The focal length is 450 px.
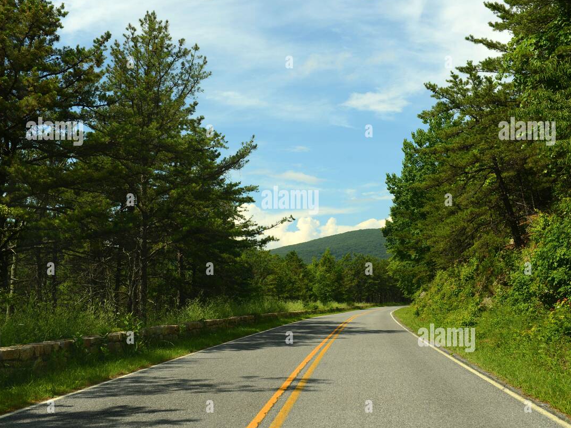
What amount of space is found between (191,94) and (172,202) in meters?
7.08

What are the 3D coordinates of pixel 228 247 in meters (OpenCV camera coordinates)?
(-4.02, 2.34, 31.45)

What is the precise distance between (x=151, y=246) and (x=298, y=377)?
2143cm

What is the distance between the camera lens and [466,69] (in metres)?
17.0

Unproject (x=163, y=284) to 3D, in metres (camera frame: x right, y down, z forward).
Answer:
(-9.86, 5.74, 36.16)

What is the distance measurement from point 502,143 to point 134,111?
1744 cm

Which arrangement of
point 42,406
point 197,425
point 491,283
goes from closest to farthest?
point 197,425 → point 42,406 → point 491,283

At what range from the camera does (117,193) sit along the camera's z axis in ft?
73.2

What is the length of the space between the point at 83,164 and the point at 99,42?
5.31 meters

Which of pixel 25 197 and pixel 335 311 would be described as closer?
pixel 25 197

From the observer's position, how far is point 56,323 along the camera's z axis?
37.2ft

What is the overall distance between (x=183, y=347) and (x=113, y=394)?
23.3 ft

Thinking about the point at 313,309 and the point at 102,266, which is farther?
the point at 313,309

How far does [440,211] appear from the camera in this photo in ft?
78.3

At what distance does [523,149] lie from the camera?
16.3 metres

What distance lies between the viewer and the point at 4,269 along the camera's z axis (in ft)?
61.9

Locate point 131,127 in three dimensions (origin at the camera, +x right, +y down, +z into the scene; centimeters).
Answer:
(-668, -372, 1954)

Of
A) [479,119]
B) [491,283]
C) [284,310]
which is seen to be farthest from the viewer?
[284,310]

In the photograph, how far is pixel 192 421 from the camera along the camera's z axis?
5803mm

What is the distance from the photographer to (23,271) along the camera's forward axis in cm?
3834

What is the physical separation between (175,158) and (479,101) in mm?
14659

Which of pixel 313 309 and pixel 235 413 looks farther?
pixel 313 309

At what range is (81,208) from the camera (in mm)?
18613
